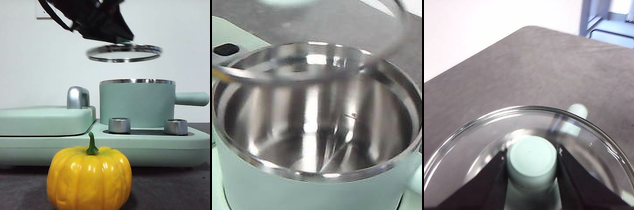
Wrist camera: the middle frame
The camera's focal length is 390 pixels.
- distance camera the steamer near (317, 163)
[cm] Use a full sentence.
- The distance between the lens and the steamer near (317, 163) is 34.3 cm.
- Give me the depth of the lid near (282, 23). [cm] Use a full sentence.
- Along the camera's viewing axis, the lid near (282, 23) is 70.3 cm out.
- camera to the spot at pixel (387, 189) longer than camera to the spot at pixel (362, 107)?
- no
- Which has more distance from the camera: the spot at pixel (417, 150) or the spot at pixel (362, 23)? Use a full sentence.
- Between the spot at pixel (362, 23) and the spot at pixel (417, 150), the greater distance from the camera belongs to the spot at pixel (362, 23).
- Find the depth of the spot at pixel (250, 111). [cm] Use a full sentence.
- In camera coordinates, the spot at pixel (250, 111) has a depth of 32.4 cm.
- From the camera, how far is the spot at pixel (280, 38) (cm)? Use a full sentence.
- The spot at pixel (280, 38) lies at roughly 66.2 cm from the camera.
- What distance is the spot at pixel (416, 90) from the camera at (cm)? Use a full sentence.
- From the viewpoint of this photo, the spot at pixel (416, 90) is 30.1 cm away.
